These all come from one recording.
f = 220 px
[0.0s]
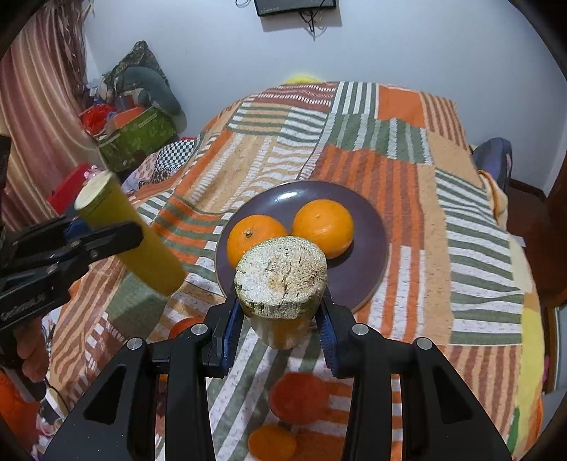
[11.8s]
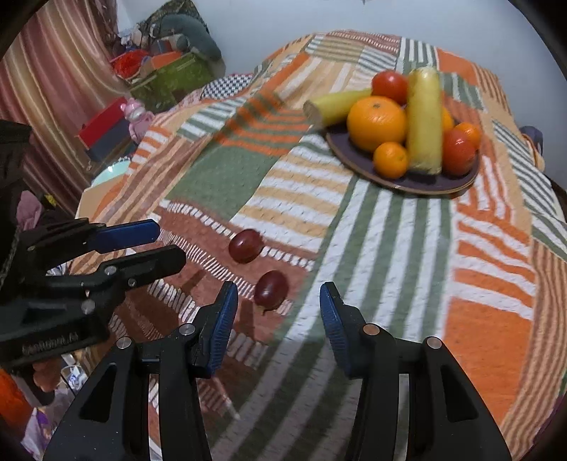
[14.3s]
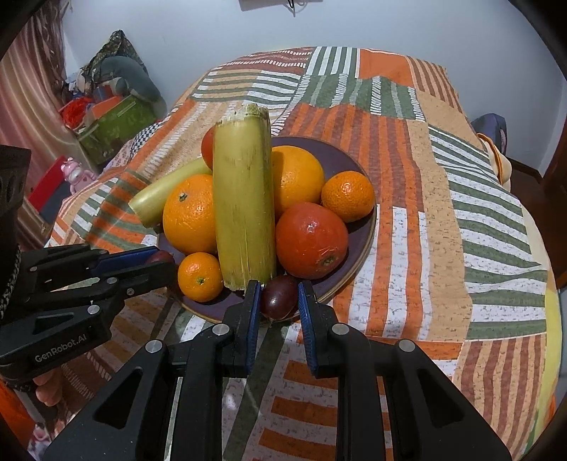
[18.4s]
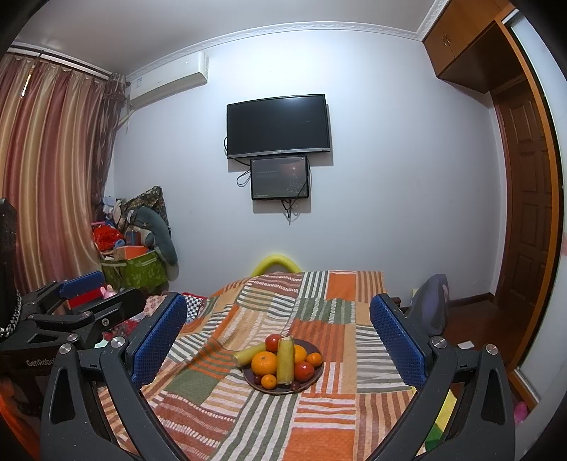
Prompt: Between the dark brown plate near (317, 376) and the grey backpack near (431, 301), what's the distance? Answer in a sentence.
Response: Taking depth into account, the dark brown plate near (317, 376) and the grey backpack near (431, 301) are 1269 mm apart.

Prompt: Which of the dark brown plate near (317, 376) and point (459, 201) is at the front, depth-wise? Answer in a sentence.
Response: Comparing how far the dark brown plate near (317, 376) and point (459, 201) are from the camera, the nearer is the dark brown plate near (317, 376).

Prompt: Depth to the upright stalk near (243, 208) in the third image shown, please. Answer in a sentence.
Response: The z-distance from the camera to the upright stalk near (243, 208) in the third image shown is 117 mm.

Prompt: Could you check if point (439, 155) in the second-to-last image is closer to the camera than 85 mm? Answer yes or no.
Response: No

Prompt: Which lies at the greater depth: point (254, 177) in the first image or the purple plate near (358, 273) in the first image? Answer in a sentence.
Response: Between point (254, 177) in the first image and the purple plate near (358, 273) in the first image, the greater distance from the camera belongs to point (254, 177) in the first image.

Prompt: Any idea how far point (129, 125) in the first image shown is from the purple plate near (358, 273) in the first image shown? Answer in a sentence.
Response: The estimated distance from the purple plate near (358, 273) in the first image shown to point (129, 125) in the first image shown is 1491 mm.

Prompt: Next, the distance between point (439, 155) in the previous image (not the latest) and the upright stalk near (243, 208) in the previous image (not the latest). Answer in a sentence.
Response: The straight-line distance between point (439, 155) in the previous image (not the latest) and the upright stalk near (243, 208) in the previous image (not the latest) is 257 mm.

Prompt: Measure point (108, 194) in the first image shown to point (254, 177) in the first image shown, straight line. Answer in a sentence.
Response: A string stretched from point (108, 194) in the first image shown to point (254, 177) in the first image shown would measure 277 mm.

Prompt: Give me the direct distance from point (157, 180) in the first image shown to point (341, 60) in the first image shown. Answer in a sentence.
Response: Taking depth into account, point (157, 180) in the first image shown and point (341, 60) in the first image shown are 1077 mm apart.

